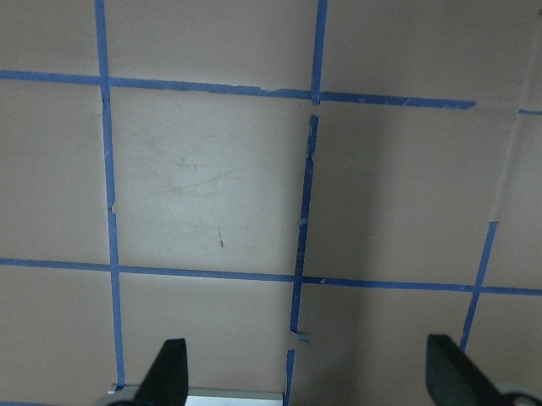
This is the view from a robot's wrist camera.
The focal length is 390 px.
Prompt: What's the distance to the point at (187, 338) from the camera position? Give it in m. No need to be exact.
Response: approximately 0.55 m

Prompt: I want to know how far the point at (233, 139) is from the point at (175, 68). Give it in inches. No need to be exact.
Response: approximately 4 in

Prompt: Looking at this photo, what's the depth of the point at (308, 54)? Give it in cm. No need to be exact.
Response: approximately 44 cm

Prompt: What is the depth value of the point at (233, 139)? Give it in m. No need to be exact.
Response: approximately 0.46 m

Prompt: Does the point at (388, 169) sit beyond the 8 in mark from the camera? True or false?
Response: true

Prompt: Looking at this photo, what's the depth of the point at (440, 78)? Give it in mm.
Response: approximately 445 mm

